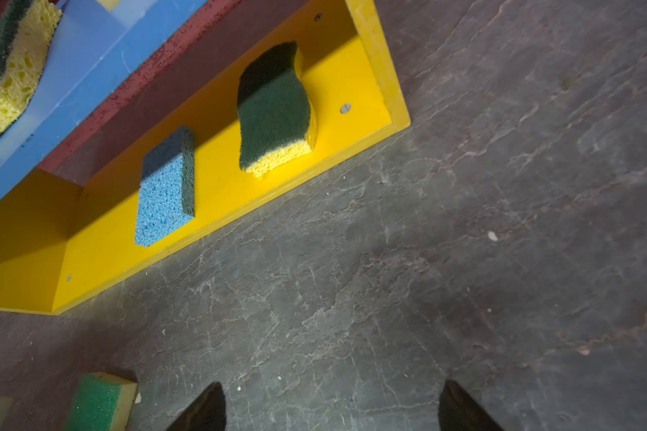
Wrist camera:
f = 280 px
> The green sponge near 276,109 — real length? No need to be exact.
11 centimeters
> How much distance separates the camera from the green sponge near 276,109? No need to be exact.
23 centimeters
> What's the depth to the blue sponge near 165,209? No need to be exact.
29 centimeters
